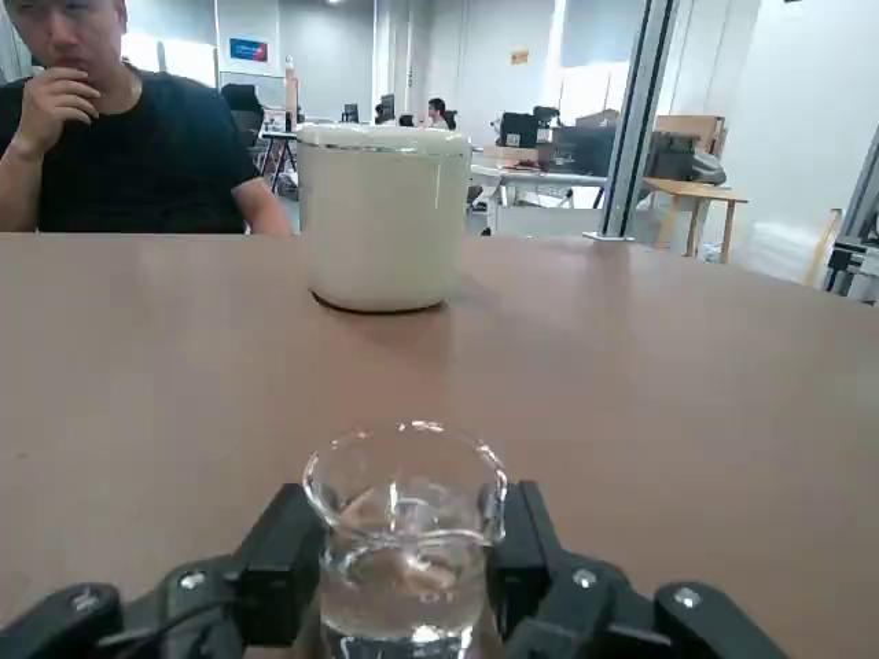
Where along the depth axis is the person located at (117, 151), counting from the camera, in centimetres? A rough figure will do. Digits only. 101
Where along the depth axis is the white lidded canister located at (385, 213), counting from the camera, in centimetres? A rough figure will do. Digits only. 39
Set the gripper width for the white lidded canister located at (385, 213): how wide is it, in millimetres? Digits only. 129
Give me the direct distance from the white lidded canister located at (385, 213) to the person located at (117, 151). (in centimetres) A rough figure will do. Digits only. 90
